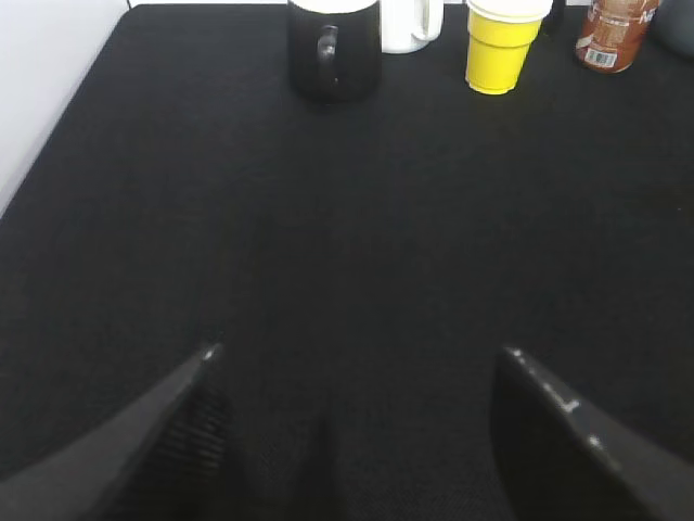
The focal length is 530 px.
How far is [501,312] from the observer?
0.331 meters

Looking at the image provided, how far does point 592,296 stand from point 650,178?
0.447 feet

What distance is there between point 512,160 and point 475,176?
3.8 cm

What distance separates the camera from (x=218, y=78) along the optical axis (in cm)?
50.8

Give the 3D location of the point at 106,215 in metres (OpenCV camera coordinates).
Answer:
(-0.173, -0.020, 0.387)

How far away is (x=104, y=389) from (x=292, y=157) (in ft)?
0.719

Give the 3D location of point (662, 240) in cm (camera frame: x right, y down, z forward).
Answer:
(21.7, -0.2, 37.1)

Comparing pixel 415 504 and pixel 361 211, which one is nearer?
pixel 415 504

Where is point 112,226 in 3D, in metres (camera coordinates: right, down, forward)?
(-0.166, -0.012, 0.379)

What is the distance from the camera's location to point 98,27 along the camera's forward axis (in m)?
0.563

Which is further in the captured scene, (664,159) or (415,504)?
(664,159)

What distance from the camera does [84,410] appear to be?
28.9 cm

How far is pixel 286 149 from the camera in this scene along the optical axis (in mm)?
438

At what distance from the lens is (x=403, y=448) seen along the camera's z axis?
0.275 metres

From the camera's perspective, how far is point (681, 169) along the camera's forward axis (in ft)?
1.380

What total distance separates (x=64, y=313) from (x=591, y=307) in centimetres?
32.6

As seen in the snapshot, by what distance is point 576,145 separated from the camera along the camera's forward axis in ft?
1.449

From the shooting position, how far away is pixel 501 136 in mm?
450

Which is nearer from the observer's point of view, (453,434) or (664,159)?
(453,434)

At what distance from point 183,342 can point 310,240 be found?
4.24 inches

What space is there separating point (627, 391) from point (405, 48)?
38.6cm
